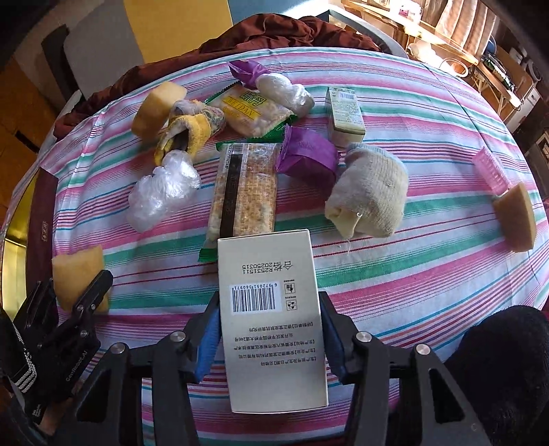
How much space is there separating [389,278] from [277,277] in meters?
0.10

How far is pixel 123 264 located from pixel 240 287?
142 millimetres

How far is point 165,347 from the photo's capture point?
0.07m

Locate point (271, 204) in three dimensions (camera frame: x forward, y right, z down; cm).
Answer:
(15.4, 0.1, -2.5)

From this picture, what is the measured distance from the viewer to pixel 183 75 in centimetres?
25.4

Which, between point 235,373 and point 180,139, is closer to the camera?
point 235,373

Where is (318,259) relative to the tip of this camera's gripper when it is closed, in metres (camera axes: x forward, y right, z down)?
(0.026, 0.036, -0.022)

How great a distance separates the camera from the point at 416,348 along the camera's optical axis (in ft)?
0.20

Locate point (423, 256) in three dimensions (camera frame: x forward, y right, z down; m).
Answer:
(0.146, 0.132, 0.014)

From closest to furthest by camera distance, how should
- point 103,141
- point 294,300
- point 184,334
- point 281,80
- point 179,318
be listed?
point 184,334 → point 294,300 → point 179,318 → point 281,80 → point 103,141

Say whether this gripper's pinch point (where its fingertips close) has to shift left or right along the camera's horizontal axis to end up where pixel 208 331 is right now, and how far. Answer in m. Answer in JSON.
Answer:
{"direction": "left", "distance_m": 0.028}

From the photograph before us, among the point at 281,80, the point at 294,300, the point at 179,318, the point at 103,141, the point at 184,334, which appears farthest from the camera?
the point at 103,141

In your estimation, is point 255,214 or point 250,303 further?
point 255,214

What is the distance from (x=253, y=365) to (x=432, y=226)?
185mm

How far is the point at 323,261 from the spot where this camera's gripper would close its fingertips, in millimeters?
51

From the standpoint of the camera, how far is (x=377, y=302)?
5.53 inches

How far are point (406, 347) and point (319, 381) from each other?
0.316 ft

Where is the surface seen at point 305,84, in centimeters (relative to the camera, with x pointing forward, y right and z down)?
(21.9, 4.7, -20.4)

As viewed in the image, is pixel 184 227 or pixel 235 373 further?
pixel 184 227

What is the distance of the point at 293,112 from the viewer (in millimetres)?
188

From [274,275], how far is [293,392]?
0.06 metres

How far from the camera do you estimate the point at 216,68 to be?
0.25 meters

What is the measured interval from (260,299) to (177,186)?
0.11 meters

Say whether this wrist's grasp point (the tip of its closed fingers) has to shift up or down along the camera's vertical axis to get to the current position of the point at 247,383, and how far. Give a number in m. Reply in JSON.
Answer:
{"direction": "down", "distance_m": 0.034}

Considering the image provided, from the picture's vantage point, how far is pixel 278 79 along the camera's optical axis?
0.567 ft

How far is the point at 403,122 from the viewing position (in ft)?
0.63

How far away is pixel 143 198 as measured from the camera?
14.3 cm
